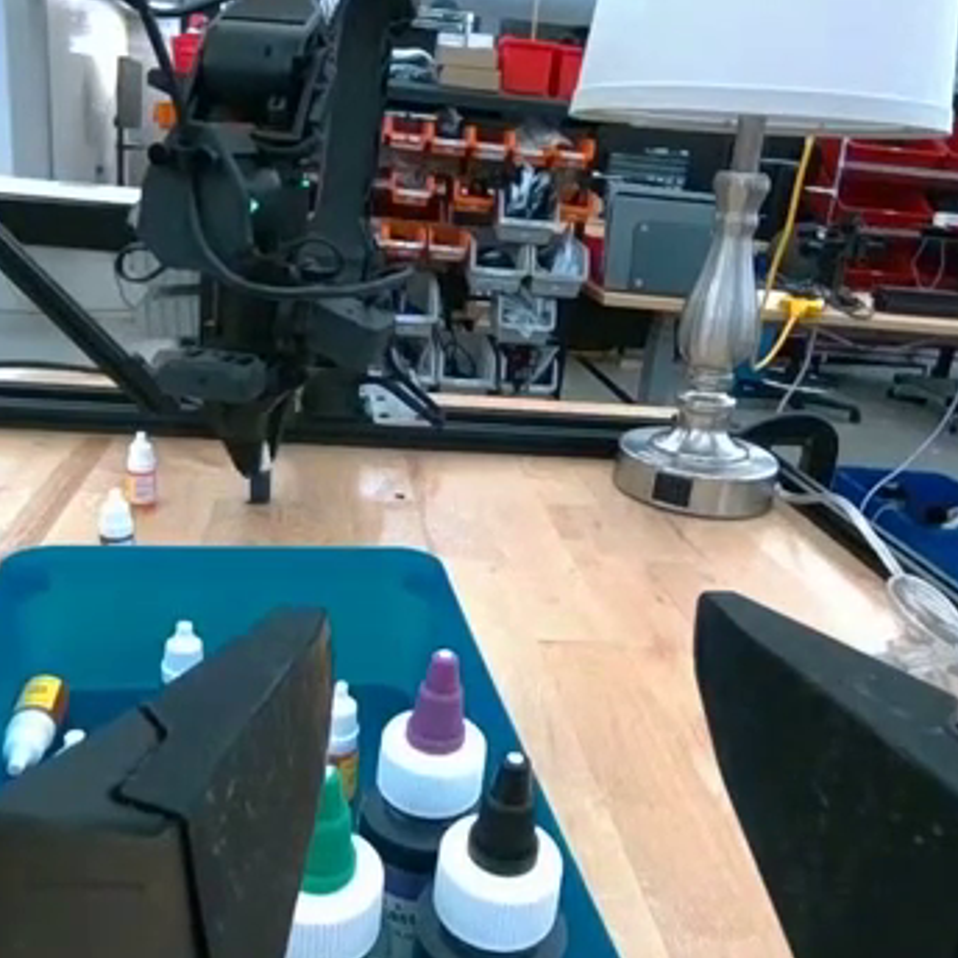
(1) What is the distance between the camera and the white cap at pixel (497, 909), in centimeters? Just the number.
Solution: 19
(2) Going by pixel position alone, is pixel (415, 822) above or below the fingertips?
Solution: below
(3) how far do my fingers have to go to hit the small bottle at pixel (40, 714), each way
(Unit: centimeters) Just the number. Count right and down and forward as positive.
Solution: [-16, 16, 20]
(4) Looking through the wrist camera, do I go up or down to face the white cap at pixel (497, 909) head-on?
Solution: down
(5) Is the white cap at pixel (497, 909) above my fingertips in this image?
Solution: no
